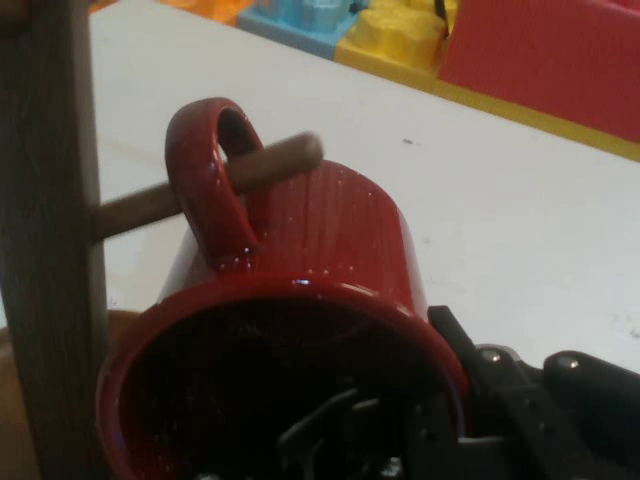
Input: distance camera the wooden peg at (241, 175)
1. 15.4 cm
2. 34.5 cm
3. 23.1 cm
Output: 1.
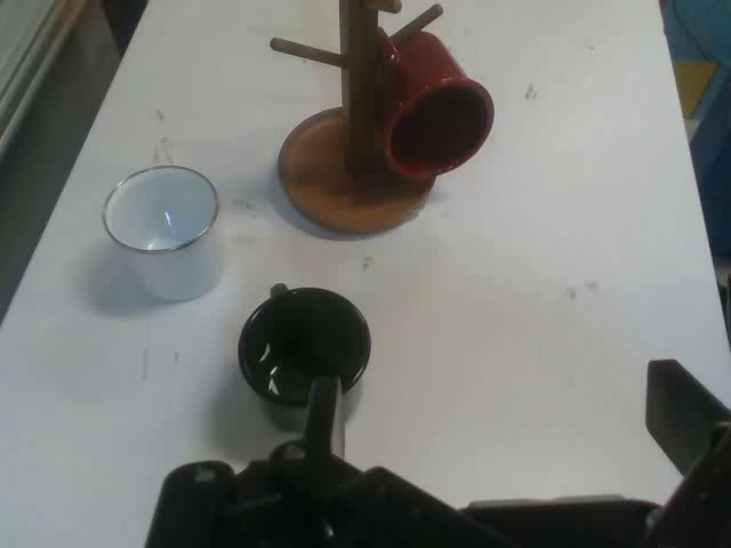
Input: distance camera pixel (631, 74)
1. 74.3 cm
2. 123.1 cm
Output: 1.
